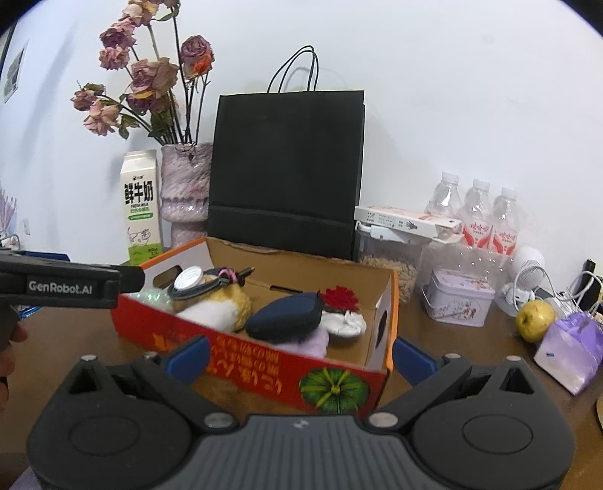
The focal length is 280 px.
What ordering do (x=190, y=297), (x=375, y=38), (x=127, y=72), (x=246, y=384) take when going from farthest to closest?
(x=127, y=72), (x=375, y=38), (x=190, y=297), (x=246, y=384)

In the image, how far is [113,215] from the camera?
689 mm

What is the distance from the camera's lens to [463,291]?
1.224 feet

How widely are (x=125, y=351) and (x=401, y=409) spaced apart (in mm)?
330

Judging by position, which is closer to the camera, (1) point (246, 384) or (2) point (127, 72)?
(1) point (246, 384)

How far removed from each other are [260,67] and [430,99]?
337 mm

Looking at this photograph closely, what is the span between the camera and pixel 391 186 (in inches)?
18.95

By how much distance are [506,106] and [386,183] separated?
1.003ft

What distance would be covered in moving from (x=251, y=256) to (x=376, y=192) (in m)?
0.256

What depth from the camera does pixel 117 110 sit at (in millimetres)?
360

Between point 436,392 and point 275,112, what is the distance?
43.4 cm

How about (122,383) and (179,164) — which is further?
(179,164)

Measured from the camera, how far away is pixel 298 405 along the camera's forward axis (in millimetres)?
236

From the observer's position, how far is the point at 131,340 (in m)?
0.296

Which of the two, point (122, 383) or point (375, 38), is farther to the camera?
point (375, 38)

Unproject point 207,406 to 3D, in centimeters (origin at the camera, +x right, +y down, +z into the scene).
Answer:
(-2.4, 3.3, 6.1)

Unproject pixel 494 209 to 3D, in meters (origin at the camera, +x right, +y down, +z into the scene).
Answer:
(0.355, -0.115, 0.420)

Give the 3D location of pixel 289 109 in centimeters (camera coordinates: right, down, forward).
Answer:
(-2.0, -24.8, 37.9)

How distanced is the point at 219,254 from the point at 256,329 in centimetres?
26.8

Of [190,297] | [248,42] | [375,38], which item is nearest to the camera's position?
[190,297]

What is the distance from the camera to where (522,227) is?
1.388 ft

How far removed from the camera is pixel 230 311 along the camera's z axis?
1.018ft

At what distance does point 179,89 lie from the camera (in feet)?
1.524
